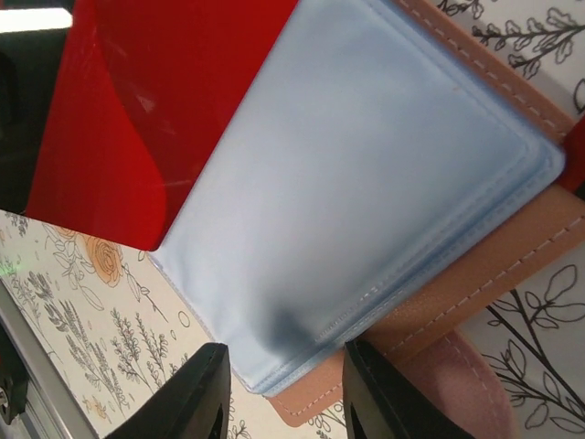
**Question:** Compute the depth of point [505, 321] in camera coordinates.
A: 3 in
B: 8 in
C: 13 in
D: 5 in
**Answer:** A

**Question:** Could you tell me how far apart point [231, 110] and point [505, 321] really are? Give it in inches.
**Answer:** 3 in

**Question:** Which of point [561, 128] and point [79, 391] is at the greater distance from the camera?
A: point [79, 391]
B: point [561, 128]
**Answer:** A

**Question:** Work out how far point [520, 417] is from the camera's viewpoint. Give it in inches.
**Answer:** 3 in

